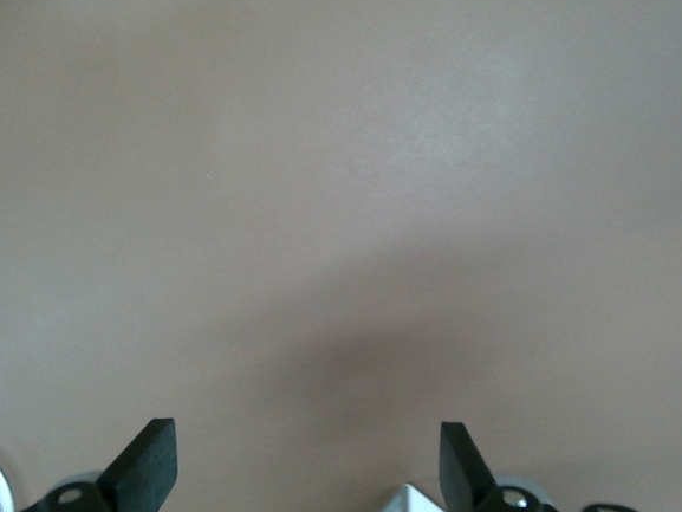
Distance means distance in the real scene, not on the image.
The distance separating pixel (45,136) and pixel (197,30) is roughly 17.8 cm.
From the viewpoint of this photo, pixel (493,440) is 40.4 cm away.
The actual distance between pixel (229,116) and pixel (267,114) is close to 3.4 cm.
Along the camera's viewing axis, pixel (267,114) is 39.6 cm out.
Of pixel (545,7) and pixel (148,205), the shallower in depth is pixel (545,7).
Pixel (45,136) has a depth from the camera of 42.8 cm.
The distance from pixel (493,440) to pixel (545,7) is 36.1 cm.
